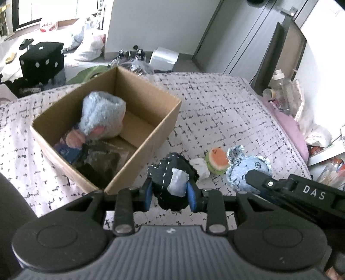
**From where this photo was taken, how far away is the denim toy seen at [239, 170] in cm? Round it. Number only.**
18

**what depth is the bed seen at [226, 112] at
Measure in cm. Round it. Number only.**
44

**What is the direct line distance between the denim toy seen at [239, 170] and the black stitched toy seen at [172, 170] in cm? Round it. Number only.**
10

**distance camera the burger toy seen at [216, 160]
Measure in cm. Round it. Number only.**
30

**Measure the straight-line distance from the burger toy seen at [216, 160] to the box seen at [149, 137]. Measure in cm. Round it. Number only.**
15

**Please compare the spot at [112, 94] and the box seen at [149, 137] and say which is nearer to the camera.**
box seen at [149, 137]

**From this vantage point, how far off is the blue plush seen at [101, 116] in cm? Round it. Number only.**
22

